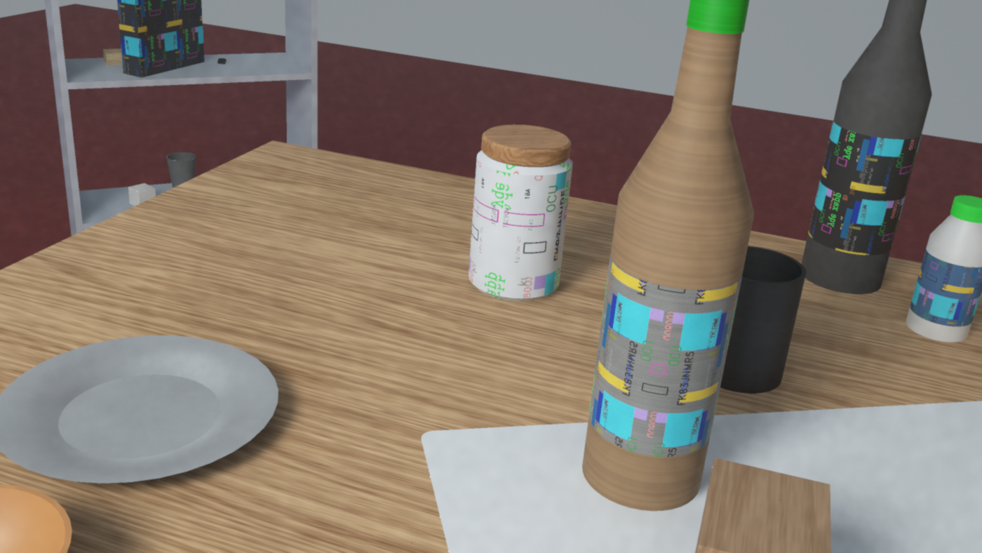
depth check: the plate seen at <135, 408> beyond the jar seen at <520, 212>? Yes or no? No
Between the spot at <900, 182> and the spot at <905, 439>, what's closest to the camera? The spot at <905, 439>
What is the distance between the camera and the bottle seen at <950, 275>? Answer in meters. 0.82 m
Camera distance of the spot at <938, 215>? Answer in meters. 3.64 m
